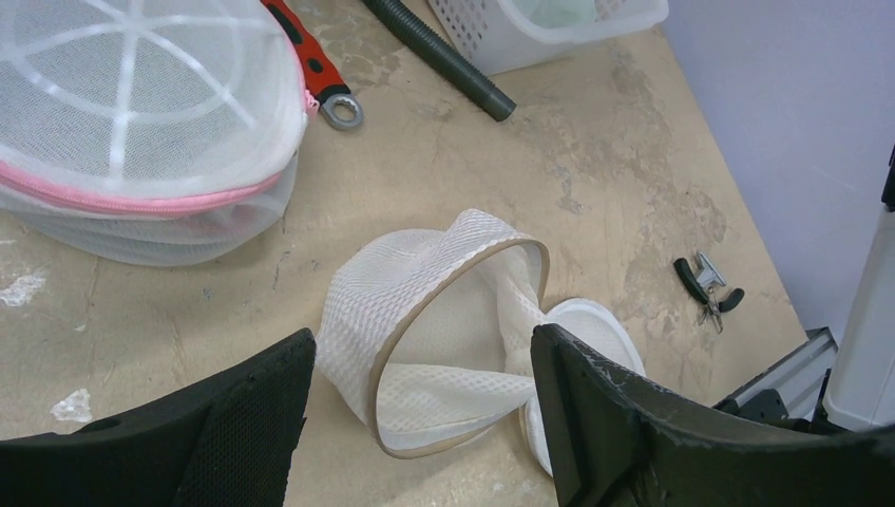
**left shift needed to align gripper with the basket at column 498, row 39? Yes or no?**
no

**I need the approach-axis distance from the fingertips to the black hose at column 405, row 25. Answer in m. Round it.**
That'd be 0.35 m.

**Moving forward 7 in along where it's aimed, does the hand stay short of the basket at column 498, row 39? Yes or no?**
yes

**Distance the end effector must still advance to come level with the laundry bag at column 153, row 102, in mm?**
Approx. 96 mm.

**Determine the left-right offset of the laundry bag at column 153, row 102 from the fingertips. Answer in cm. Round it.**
Around 12 cm left.

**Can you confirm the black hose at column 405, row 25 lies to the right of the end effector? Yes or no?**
no

